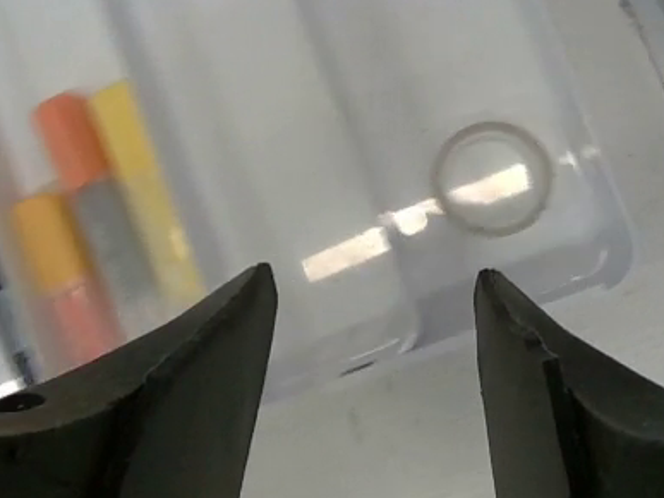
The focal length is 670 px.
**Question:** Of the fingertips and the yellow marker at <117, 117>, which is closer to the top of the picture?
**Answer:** The yellow marker at <117, 117> is closer to the top edge than the fingertips.

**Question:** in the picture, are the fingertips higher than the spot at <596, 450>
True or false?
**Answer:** True.

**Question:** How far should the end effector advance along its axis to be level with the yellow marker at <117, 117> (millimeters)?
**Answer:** The yellow marker at <117, 117> is 140 mm ahead.

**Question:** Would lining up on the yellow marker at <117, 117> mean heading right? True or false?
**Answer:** false

